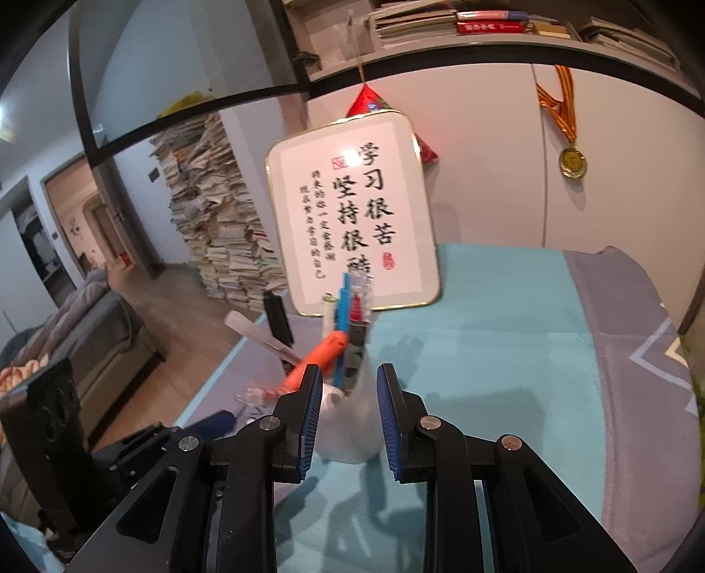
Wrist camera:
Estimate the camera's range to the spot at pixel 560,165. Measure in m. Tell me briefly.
Along the camera's viewing axis, the spot at pixel 560,165 is 0.359 m out.
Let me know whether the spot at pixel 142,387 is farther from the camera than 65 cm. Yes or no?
Yes.
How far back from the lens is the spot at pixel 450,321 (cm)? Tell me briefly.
The spot at pixel 450,321 is at a depth of 28.6 cm.
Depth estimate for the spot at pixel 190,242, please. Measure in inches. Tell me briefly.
The depth of the spot at pixel 190,242 is 52.5 in.
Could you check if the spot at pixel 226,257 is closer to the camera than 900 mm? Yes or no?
No.
